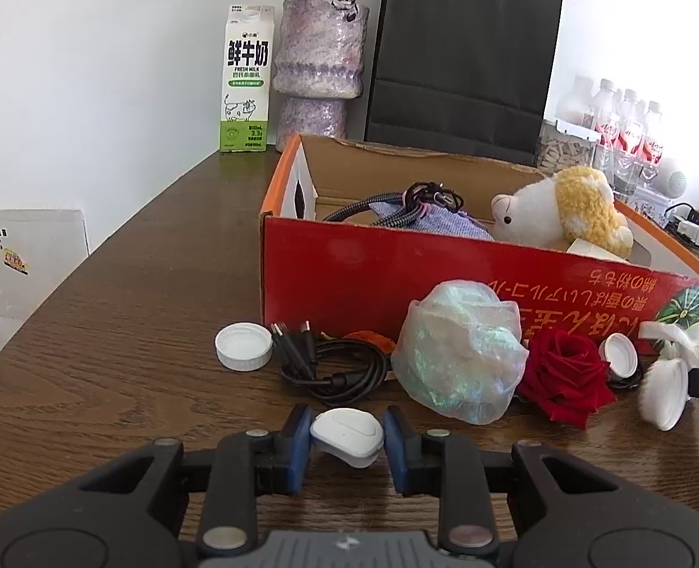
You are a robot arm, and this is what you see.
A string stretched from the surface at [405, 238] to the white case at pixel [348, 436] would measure 10.0 cm.
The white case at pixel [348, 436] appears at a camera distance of 13.3 cm.
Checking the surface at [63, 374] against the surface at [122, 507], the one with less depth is the surface at [122, 507].
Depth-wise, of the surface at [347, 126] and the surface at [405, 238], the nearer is the surface at [405, 238].
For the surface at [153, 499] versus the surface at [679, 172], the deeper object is the surface at [679, 172].
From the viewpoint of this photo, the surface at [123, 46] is 59.4 cm away.
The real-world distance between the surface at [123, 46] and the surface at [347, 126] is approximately 45.0 cm.
